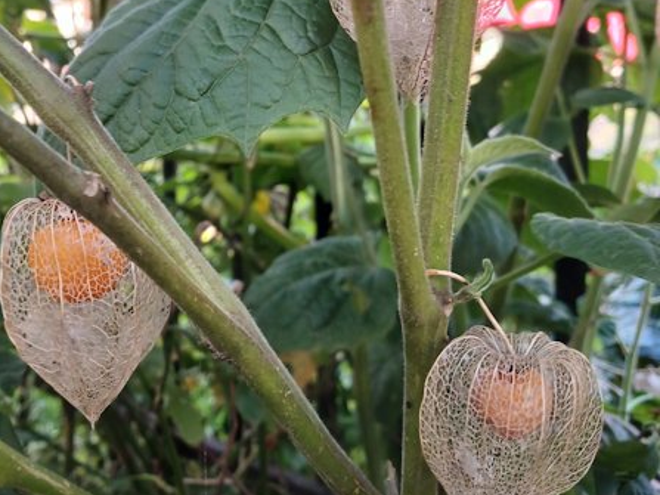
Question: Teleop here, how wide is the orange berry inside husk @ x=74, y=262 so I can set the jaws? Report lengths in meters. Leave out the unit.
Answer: 0.016

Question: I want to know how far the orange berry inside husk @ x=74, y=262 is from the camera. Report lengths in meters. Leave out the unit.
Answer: 0.285

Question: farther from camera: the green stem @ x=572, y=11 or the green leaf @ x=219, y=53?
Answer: green stem

